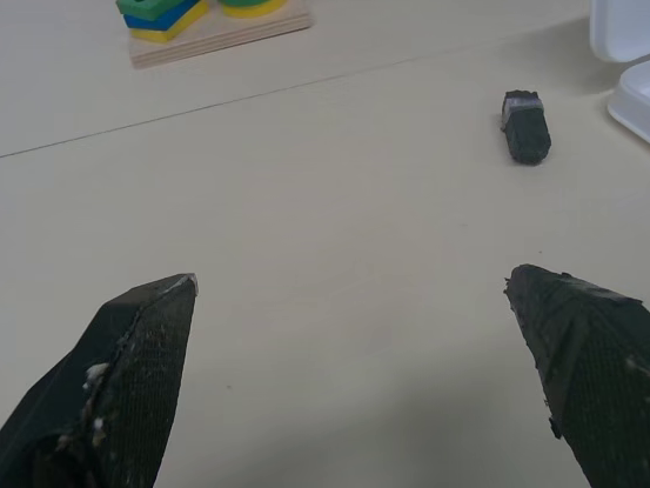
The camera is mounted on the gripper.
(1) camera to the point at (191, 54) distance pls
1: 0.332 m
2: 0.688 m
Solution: 1
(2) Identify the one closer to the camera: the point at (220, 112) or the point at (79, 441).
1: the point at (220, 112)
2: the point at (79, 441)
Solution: 2
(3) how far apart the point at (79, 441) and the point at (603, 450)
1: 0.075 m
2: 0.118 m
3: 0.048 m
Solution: 1
